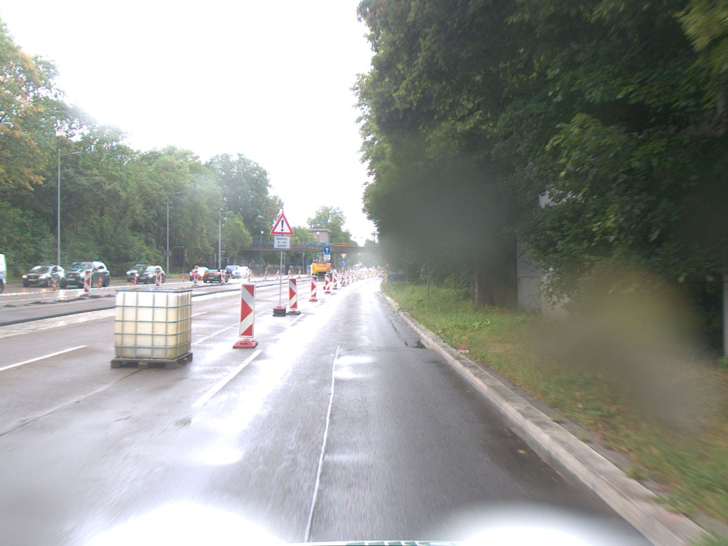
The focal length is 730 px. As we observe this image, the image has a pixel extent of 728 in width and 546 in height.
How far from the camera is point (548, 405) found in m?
7.96

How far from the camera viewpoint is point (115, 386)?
386 inches

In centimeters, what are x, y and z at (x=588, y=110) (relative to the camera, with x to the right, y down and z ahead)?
(343, -237, 1121)

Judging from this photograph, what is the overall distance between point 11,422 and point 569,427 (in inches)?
219

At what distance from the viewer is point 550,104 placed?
11517mm

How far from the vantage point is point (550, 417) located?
7.18 m

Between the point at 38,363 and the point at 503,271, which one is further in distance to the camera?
the point at 503,271

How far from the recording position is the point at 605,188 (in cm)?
1153

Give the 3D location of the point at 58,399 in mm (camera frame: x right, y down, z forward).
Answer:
(-3658, 1440, 8803)

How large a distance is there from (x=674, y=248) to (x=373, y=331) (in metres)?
9.91

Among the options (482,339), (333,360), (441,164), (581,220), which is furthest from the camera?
(441,164)

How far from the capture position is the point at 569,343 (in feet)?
42.6

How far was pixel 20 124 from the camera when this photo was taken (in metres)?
47.6

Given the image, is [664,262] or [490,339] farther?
[490,339]

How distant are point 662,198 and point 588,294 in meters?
1.77

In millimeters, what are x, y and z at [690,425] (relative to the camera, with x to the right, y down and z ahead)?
(2828, 1256, 6353)

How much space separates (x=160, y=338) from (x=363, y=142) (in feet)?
173

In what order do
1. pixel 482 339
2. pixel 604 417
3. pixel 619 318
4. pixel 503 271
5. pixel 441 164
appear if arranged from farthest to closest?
pixel 503 271, pixel 441 164, pixel 482 339, pixel 619 318, pixel 604 417

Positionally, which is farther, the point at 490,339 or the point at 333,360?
the point at 490,339

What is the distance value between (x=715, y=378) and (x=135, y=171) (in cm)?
7357

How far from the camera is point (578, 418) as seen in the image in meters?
7.18

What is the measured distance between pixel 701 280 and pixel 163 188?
70149mm

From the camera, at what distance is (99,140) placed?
213 ft
